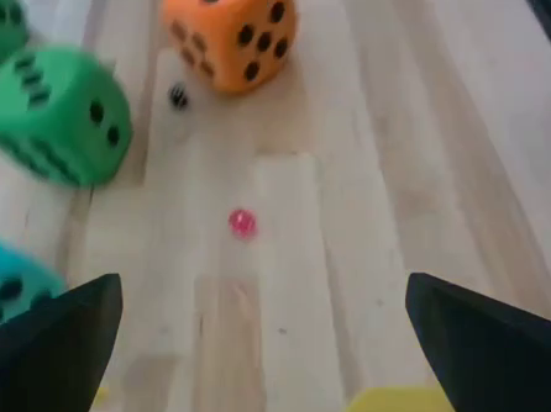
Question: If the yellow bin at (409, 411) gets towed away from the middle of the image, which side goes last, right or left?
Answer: Left.

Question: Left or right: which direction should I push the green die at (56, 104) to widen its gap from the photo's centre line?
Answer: Left.

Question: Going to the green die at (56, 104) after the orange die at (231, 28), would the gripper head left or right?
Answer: Left.

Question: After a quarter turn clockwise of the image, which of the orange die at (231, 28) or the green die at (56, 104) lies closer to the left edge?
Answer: The green die.

